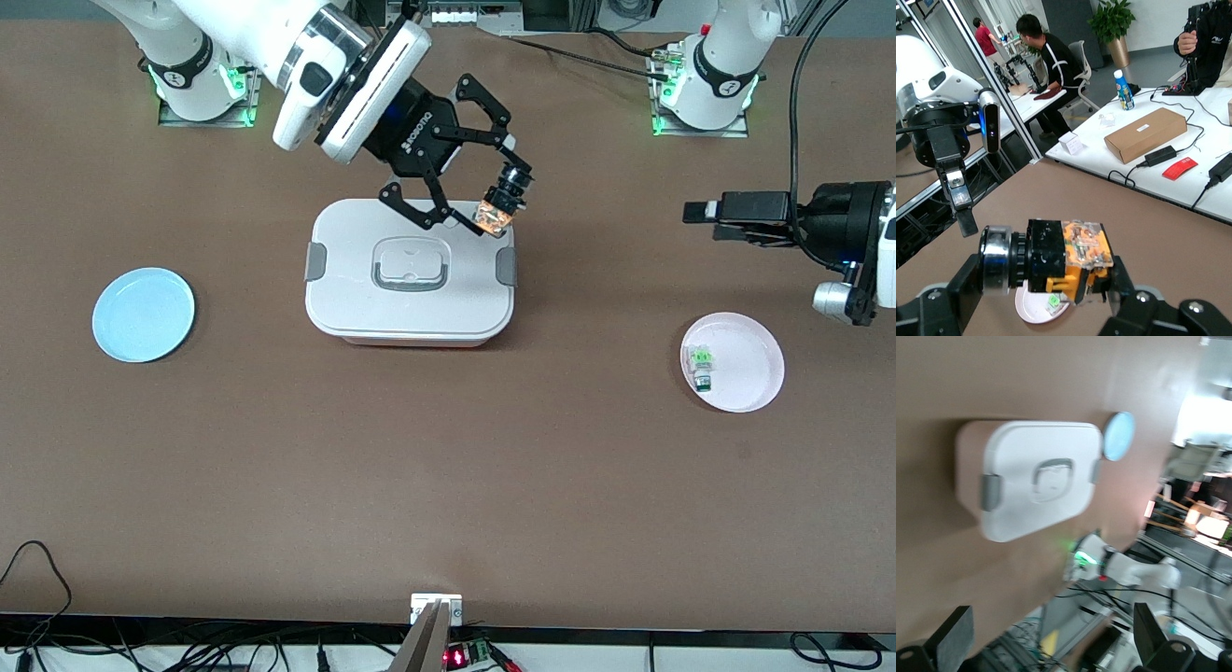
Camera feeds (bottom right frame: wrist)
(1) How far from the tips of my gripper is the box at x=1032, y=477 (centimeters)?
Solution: 39 cm
